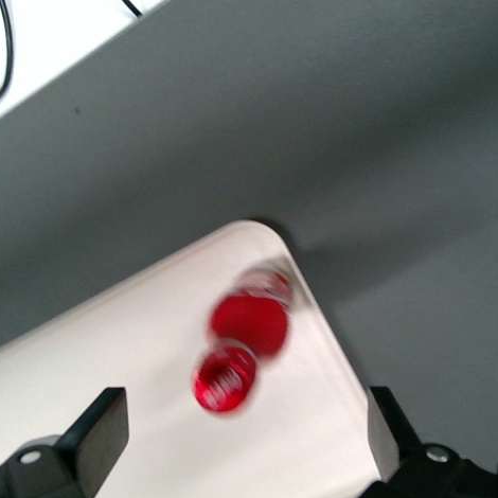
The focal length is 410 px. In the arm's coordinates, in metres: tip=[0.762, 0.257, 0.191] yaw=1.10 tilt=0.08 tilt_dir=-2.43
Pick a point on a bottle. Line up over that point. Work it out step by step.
Bottle: pixel (248, 327)
Spot straight below the gripper: (253, 361)
Gap right in the image ≈ -0.007 m
Gap up in the image ≈ 0.005 m
Image right, in the arm's axes = (cos(yaw), sin(yaw)) = (cos(1.10), sin(1.10)) = (0.454, 0.891)
Image up, in the arm's axes = (-sin(yaw), cos(yaw)) = (-0.891, 0.454)
Move = gap right * image right + gap up * image up = -0.007 * (0.454, 0.891) + 0.005 * (-0.891, 0.454) = (-0.008, -0.004) m
Goal = tip + move = (0.762, 0.257) + (-0.008, -0.004) = (0.754, 0.253) m
Distance to move = sqrt((-0.008)^2 + (-0.004)^2) = 0.009 m
Already lined up (within 0.02 m)? 0.009 < 0.02, so yes
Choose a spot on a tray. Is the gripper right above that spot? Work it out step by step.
Tray: pixel (292, 450)
Spot straight below the gripper: (253, 361)
Gap right in the image ≈ 0.013 m
Gap up in the image ≈ -0.143 m
Image right, in the arm's axes = (cos(yaw), sin(yaw)) = (cos(1.10), sin(1.10)) = (0.454, 0.891)
Image up, in the arm's axes = (-sin(yaw), cos(yaw)) = (-0.891, 0.454)
Move = gap right * image right + gap up * image up = 0.013 * (0.454, 0.891) + (-0.143) * (-0.891, 0.454) = (0.133, -0.053) m
Goal = tip + move = (0.762, 0.257) + (0.133, -0.053) = (0.895, 0.204) m
Distance to move = sqrt(0.133^2 + (-0.053)^2) = 0.143 m
Lined up (within 0.02 m)? 0.143 >= 0.02, so no
